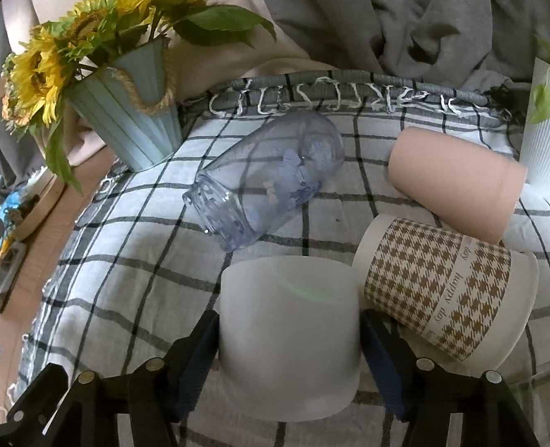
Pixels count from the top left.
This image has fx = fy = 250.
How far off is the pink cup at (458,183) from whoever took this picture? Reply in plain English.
The pink cup at (458,183) lies at roughly 13.4 cm from the camera.
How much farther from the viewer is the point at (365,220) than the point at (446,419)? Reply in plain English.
The extra depth of the point at (365,220) over the point at (446,419) is 15.0 cm.
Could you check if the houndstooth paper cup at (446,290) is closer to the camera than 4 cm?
Nope.
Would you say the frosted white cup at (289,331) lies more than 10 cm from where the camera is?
Nope.
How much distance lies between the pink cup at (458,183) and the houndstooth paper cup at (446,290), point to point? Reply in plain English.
The direct distance between the pink cup at (458,183) and the houndstooth paper cup at (446,290) works out to 8.6 cm.
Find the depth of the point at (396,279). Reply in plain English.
Looking through the camera, the point at (396,279) is about 10.7 cm away.
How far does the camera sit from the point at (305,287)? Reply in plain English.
From where the picture was taken, the point at (305,287) is about 9.0 cm away.
